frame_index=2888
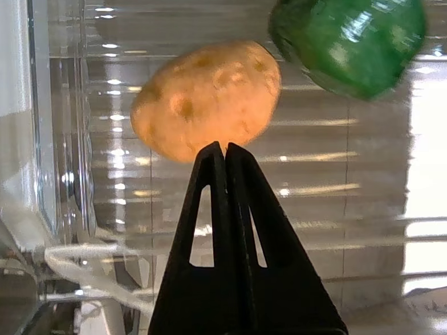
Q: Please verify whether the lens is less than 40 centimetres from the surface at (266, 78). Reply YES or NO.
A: YES.
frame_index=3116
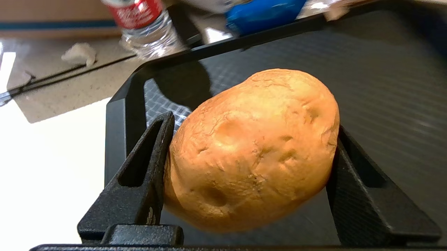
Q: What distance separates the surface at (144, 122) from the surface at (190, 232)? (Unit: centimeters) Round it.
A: 14 centimetres.
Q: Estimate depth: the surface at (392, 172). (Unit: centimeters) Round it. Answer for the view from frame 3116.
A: 22 centimetres.
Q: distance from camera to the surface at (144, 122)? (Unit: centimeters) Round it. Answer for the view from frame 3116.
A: 28 centimetres.
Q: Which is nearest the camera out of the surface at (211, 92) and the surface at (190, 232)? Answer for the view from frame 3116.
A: The surface at (190, 232).
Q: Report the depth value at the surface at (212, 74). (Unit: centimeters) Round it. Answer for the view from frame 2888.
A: 20 centimetres.
